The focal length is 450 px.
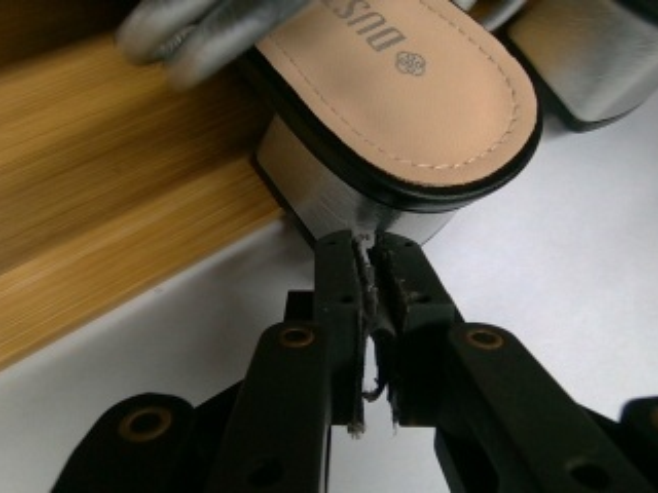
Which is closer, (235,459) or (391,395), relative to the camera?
(235,459)

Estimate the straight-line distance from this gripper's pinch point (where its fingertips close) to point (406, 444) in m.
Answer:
0.056

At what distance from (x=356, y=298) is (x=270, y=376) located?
0.078 feet

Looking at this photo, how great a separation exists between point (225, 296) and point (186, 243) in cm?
2.0

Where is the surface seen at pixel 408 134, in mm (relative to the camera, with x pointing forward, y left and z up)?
(93, -17, 23)

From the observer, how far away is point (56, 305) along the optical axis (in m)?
0.114

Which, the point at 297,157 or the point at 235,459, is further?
the point at 297,157

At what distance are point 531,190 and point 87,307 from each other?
0.153 meters

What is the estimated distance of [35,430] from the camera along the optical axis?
0.113 m

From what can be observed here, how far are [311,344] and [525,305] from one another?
110 mm

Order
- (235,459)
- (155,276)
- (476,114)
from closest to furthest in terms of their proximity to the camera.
(235,459) → (476,114) → (155,276)

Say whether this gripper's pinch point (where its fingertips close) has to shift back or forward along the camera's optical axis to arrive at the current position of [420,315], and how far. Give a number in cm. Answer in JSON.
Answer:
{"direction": "back", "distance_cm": 3.7}

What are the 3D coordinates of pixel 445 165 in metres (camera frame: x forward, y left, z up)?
(0.091, -0.024, 0.017)

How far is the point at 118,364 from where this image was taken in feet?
0.399

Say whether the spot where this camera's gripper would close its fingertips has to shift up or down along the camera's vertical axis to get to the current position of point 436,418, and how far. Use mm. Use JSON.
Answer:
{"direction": "down", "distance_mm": 23}

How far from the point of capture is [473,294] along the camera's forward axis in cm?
15.0

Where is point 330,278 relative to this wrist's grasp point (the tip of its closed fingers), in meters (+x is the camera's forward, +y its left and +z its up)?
(-0.027, 0.009, 0.001)

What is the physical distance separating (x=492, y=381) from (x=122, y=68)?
5.67 inches

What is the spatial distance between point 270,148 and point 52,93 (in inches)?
2.83

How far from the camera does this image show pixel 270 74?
0.097 m

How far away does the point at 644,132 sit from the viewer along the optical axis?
0.622ft

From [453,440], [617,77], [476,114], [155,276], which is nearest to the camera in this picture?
[453,440]

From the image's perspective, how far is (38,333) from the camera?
0.363 feet

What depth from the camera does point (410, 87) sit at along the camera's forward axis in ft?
0.321

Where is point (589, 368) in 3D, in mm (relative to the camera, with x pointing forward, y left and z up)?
(151, -89, -42)

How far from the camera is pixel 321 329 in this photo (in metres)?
0.072

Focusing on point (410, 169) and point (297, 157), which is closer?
point (410, 169)
